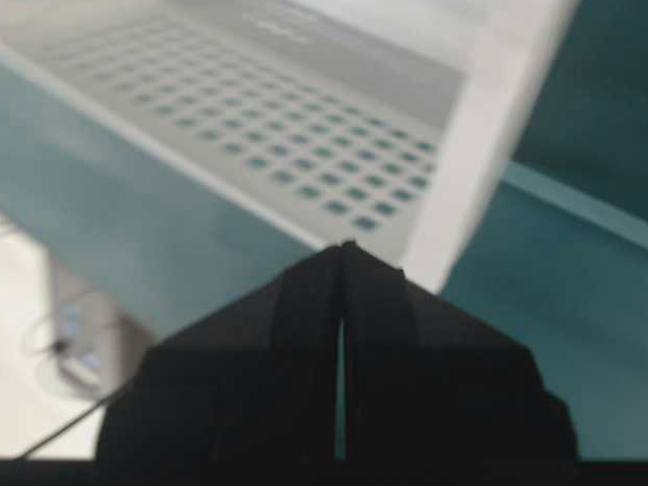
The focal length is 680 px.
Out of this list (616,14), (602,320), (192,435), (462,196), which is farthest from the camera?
(602,320)

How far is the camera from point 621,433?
361mm

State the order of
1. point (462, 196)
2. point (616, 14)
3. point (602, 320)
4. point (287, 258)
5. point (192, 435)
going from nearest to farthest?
point (192, 435) → point (462, 196) → point (616, 14) → point (602, 320) → point (287, 258)

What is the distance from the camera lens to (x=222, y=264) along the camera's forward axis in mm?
465

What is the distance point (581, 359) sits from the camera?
0.357m

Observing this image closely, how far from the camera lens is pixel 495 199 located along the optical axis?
0.347 m

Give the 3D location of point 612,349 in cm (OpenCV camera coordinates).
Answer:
(14.7, 5.4, 34.5)

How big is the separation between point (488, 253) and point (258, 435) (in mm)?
296

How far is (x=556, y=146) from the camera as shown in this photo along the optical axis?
0.319 metres

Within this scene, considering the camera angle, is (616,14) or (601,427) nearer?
(616,14)

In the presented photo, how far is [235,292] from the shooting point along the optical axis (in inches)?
18.60

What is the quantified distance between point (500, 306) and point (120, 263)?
0.299 m

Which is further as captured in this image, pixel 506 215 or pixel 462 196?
pixel 506 215

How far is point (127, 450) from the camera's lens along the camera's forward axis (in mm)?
81

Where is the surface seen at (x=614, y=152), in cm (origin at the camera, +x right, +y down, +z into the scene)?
(13.1, -4.1, 30.6)

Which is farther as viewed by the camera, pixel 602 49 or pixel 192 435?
pixel 602 49

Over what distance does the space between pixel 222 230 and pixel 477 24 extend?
217 mm

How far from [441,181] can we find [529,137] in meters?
0.121

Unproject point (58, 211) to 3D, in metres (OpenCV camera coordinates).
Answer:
(-0.214, -0.026, 0.543)

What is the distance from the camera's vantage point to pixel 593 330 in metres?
0.346

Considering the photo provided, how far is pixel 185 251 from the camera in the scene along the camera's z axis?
0.478 metres

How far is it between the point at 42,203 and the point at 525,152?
1.301ft
